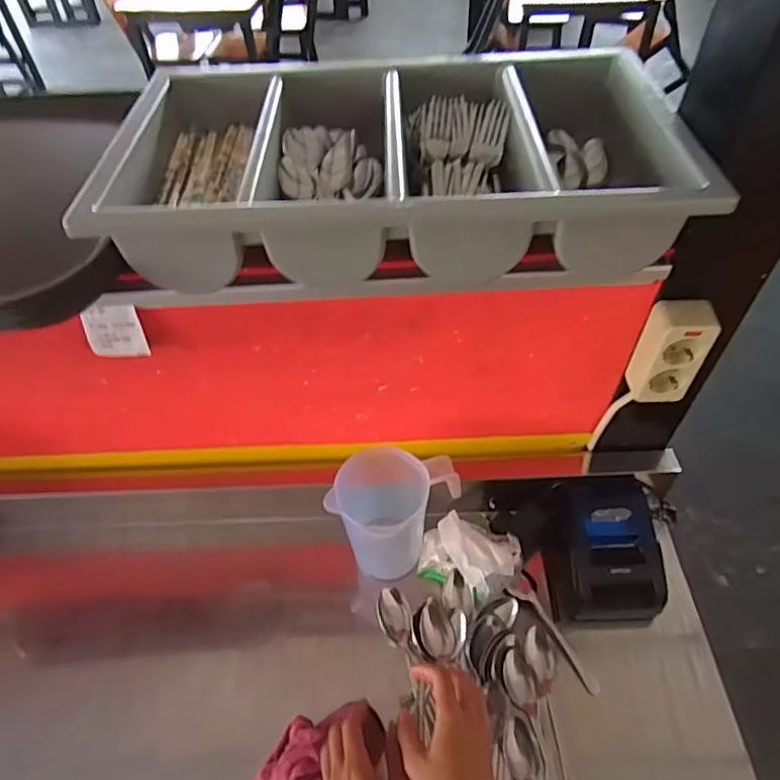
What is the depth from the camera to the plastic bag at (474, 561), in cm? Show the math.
Edges: (425, 533), (516, 580)
True span parallel to the image plane ≈ 13.3 cm
Span in pixels = √((516 − 425)² + (580 − 533)²) = 102 px
Focal length ≈ 570 px
Depth = focal length × true span / span in pixels = 570 × 13.3 / 102 = 74.3 cm
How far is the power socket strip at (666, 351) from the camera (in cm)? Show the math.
Edges: (695, 300), (649, 403)
True span parallel to the image plane ≈ 11.6 cm
Span in pixels = √((695 − 649)² + (403 − 300)²) = 113 px
Depth = focal length × true span / span in pixels = 570 × 11.6 / 113 = 58.5 cm
